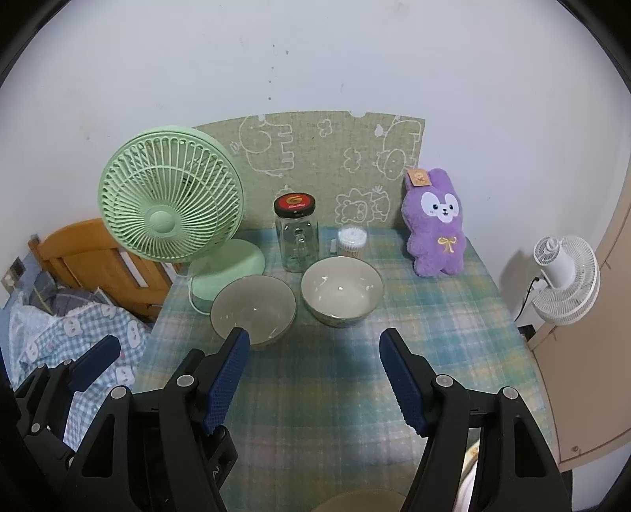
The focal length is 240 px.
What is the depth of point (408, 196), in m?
0.443
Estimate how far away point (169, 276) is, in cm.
66.8
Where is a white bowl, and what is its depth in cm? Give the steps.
Pixel: (342, 288)
Endpoints: (307, 305), (376, 271)
Size in pixels = √((376 − 307)² + (305 − 271)²) = 77 px
True size ≈ 12.1 cm
Depth = focal length × true size / size in pixels = 240 × 12.1 / 77 = 37.7 cm
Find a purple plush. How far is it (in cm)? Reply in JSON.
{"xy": [432, 210], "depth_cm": 41.7}
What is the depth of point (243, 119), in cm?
38.9
